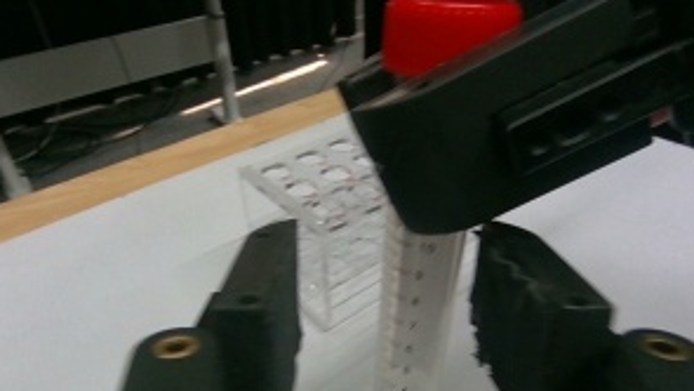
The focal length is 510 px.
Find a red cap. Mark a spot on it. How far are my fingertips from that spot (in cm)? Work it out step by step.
Where the fingertips would meet: pixel (384, 280), depth ≈ 11.4 cm
Red cap: pixel (438, 24), depth ≈ 7.6 cm
Ahead = object depth - fingertip depth = 7.6 - 11.4 = -3.8 cm
Right of the fingertips ≈ 0.5 cm
Down from the fingertips ≈ -4.1 cm
Distance = √(ahead² + right² + down²) = √((-3.8)² + 0.5² + (-4.1)²) = 5.6 cm
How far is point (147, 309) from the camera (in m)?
0.308
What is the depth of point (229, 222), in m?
0.377
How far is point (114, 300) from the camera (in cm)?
31.5
